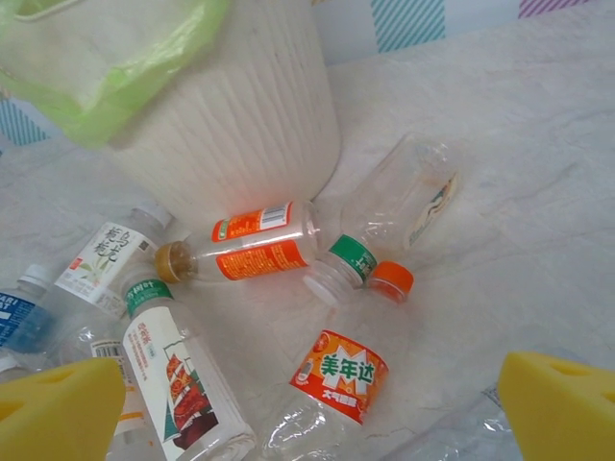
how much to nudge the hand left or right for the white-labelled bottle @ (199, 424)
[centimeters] 7 centimeters left, roughly.
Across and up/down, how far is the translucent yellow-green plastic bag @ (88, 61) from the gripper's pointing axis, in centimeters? You'd move 13 centimeters left and 6 centimeters up.
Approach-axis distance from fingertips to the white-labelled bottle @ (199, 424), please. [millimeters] The white-labelled bottle @ (199, 424): 86 millimeters.
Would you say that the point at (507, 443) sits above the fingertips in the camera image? No.
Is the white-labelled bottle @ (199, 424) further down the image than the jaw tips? Yes.
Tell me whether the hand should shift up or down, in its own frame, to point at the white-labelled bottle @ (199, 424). Go down.
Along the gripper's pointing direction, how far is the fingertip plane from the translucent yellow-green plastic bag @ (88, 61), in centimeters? Approximately 18 centimeters.
